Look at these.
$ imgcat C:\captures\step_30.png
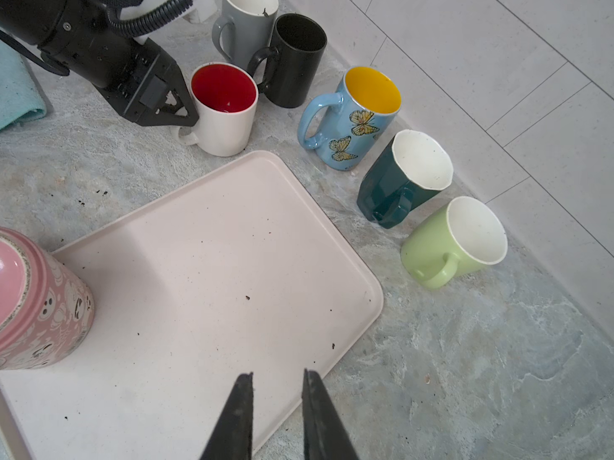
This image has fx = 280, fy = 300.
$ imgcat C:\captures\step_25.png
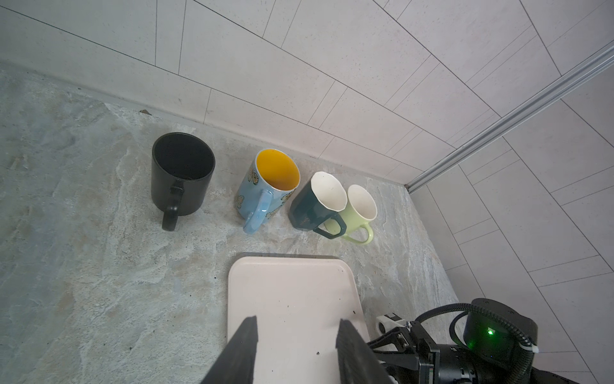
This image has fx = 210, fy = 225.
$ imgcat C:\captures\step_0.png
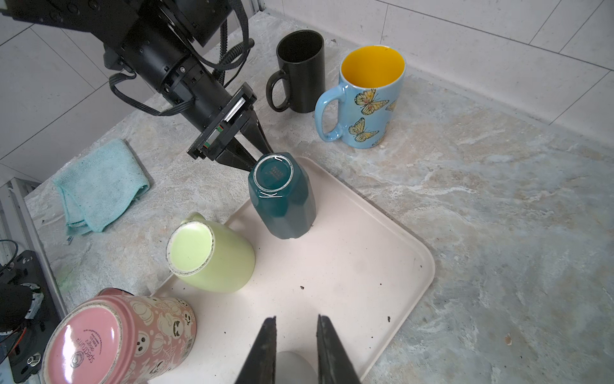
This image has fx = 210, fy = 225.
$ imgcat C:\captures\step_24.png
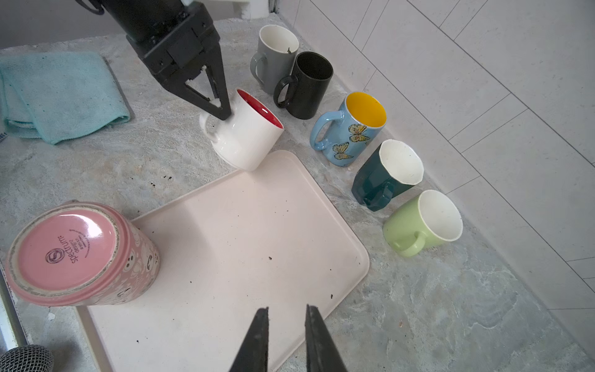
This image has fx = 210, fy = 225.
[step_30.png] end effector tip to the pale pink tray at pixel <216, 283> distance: 24.7 cm.
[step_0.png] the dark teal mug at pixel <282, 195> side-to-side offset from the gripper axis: Left: 1.3 cm.
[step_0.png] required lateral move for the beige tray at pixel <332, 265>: Right.
